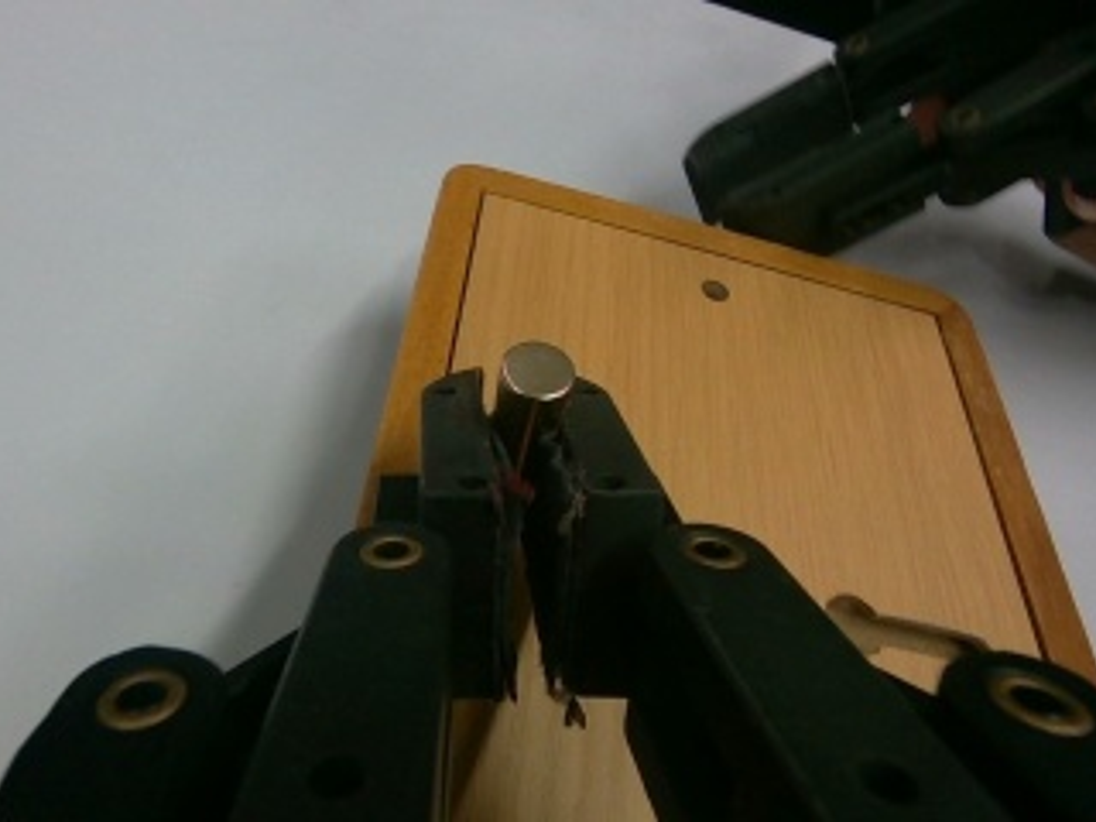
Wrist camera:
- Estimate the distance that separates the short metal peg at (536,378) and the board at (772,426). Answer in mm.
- 62 mm.
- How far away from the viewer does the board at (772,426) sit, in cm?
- 12.7 cm.
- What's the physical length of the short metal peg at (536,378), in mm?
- 12 mm.
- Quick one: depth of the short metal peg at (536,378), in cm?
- 8.5 cm.
